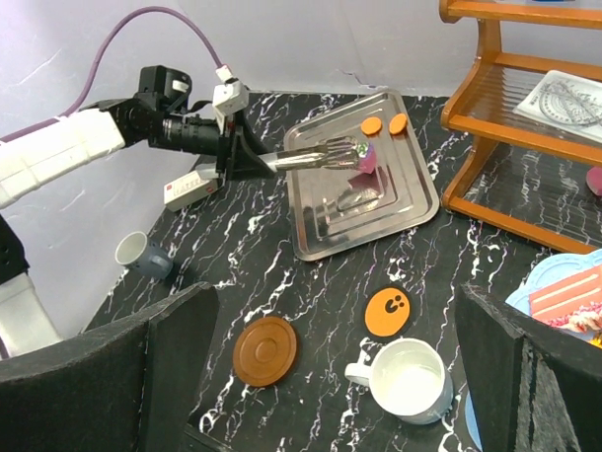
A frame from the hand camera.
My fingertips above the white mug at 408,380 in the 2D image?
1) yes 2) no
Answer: 1) yes
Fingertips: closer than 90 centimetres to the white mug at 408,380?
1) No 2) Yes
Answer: 2) Yes
